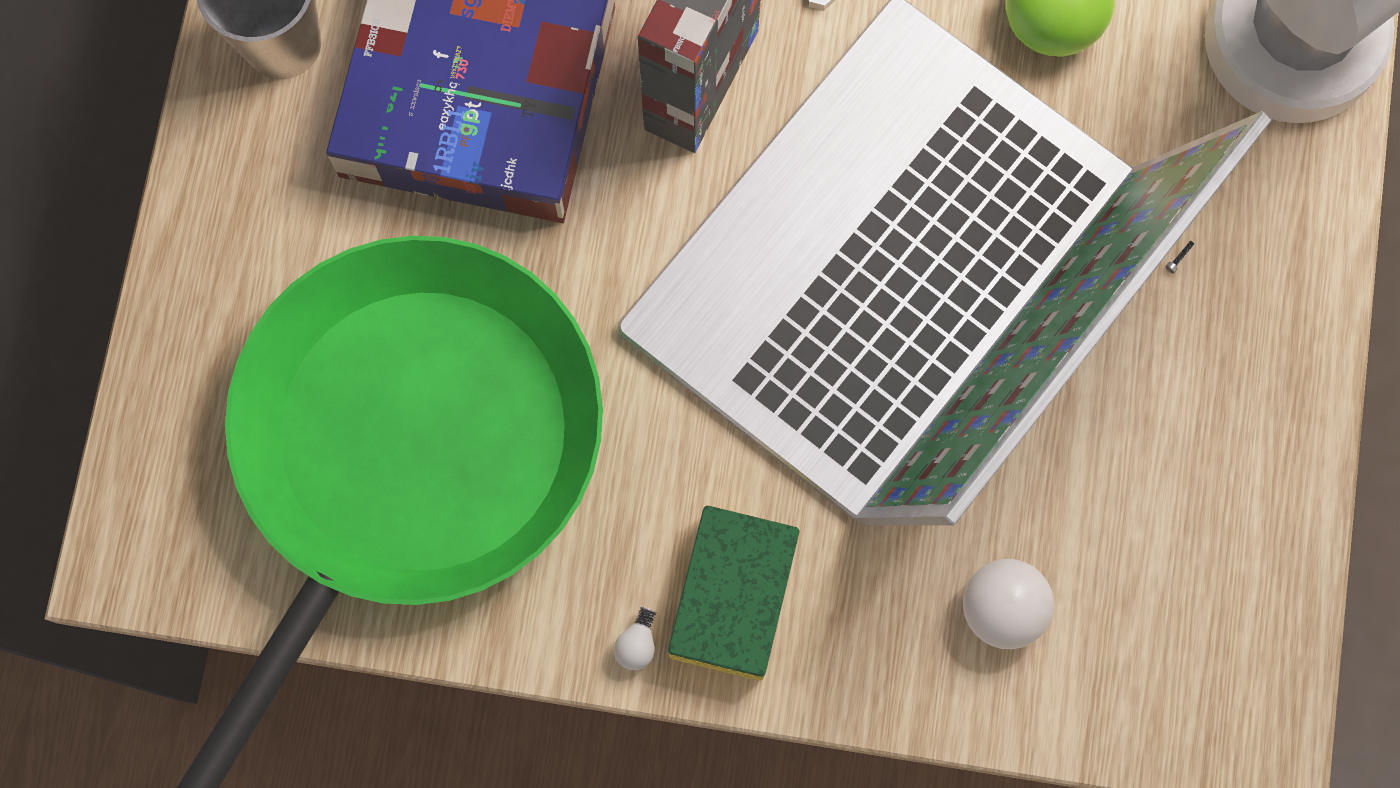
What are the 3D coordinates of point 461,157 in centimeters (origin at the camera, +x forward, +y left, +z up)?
(131.6, 15.5, 15.4)

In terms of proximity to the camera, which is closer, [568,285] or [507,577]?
[507,577]

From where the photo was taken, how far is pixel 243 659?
222.1 centimetres

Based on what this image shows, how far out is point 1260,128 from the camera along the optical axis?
3.850 ft

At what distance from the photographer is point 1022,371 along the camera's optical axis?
1.21 meters

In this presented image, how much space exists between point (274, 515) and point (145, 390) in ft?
0.44

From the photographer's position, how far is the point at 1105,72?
1.39 meters

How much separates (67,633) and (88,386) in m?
0.22

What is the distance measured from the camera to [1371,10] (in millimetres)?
1205

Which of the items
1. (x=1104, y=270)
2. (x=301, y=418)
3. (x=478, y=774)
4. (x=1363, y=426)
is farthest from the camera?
(x=478, y=774)

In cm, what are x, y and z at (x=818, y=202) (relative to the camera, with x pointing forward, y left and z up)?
(135.1, -7.9, 12.8)

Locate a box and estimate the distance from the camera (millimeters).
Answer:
[691, 63], 1216 millimeters

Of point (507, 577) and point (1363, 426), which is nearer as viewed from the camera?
point (507, 577)

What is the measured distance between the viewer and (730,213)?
4.426ft

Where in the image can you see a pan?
(403, 439)

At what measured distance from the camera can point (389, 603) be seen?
4.128ft

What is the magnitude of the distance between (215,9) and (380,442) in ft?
0.99

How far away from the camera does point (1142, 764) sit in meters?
1.28

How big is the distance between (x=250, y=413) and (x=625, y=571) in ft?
0.86
